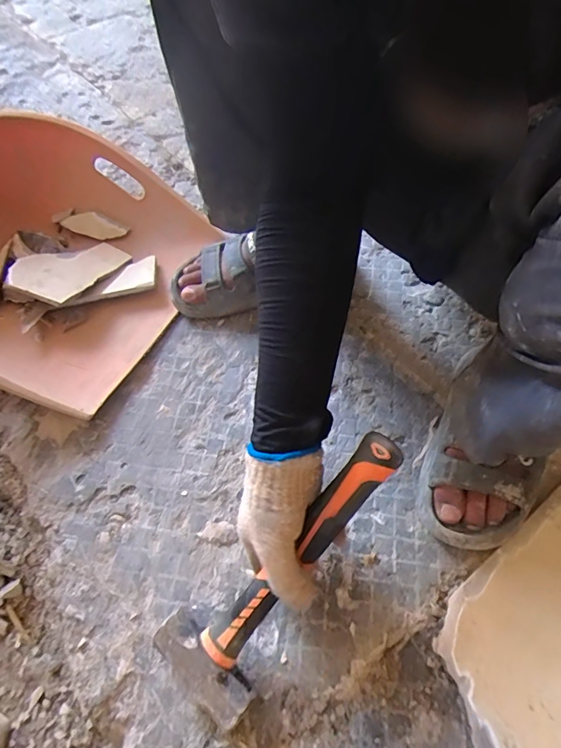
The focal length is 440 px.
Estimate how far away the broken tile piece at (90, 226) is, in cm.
72.2
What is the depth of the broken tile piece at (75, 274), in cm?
64.4
